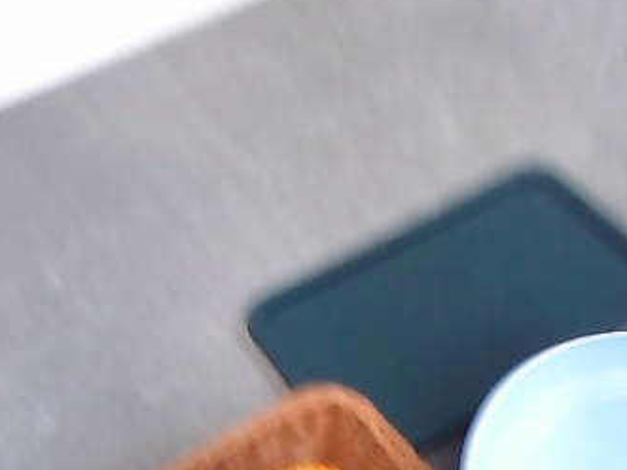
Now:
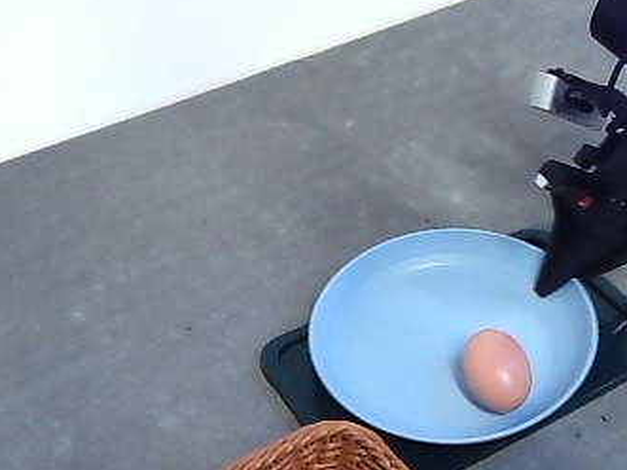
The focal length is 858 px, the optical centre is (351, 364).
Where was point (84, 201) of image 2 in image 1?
[60, 159]
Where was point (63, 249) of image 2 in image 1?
[39, 211]
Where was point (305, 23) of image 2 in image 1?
out of view
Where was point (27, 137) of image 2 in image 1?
out of view
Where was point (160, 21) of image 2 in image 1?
out of view
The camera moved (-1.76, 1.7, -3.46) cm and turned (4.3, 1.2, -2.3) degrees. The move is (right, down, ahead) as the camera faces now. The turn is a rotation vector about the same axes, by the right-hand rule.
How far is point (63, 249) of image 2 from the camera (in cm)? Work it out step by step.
Match in image 1: (39, 211)
Lens distortion: small
Corrected for the turn = (39, 211) rotated by (-4.3, -1.2, 2.3) degrees = (27, 263)
Parallax in x = 27 - 63 = -36 px
Pixels from centre = 27 - 351 = -324 px
Depth = (focal length * move right - pixels from centre * move ahead) / parallax = (858 * (-1.76) - (-324) * (-3.46)) / (-36) = (-1510.08 - 1121.04) / (-36) = -2631.12 / (-36) = 73.1 cm
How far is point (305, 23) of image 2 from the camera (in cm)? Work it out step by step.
Match in image 1: out of view, so can't triangulate
Depth ~ 91.1 cm
